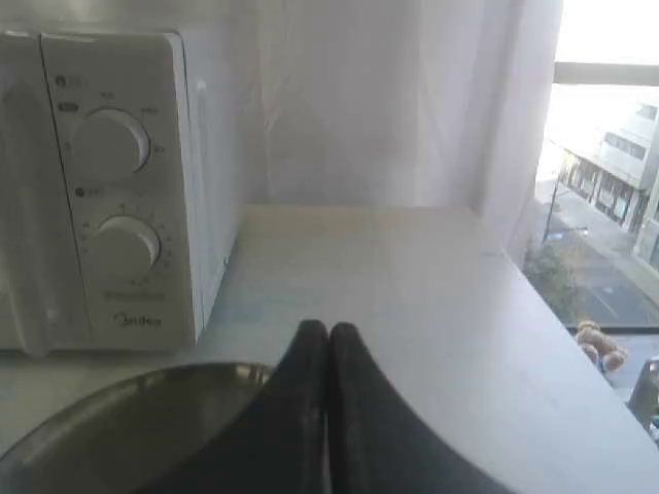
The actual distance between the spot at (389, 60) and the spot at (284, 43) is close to 152 mm.
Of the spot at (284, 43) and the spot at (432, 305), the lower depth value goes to the spot at (432, 305).
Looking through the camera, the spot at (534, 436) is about 378 mm away.
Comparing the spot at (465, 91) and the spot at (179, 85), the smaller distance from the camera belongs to the spot at (179, 85).
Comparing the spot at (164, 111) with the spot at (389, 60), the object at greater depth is the spot at (389, 60).
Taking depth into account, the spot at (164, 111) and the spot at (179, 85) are 21 mm apart.
